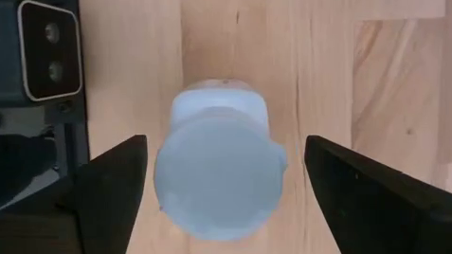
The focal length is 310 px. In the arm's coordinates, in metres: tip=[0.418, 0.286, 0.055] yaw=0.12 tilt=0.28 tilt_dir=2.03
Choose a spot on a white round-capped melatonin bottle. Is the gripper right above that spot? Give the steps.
White round-capped melatonin bottle: pixel (218, 170)
Spot straight below the gripper: (230, 145)
Gap right in the image ≈ -0.003 m
Gap up in the image ≈ -0.002 m
Image right, in the arm's axes = (cos(yaw), sin(yaw)) = (cos(0.12), sin(0.12)) = (0.993, 0.120)
Image up, in the arm's axes = (-sin(yaw), cos(yaw)) = (-0.120, 0.993)
Move = gap right · image right + gap up · image up = -0.003 · (0.993, 0.120) + (-0.002) · (-0.120, 0.993) = (-0.003, -0.002) m
Target = tip + move = (0.418, 0.286) + (-0.003, -0.002) = (0.415, 0.284) m
Length of the move = √((-0.003)² + (-0.002)²) = 0.004 m
Lined up (within 0.02 m)? 0.004 < 0.02, so yes
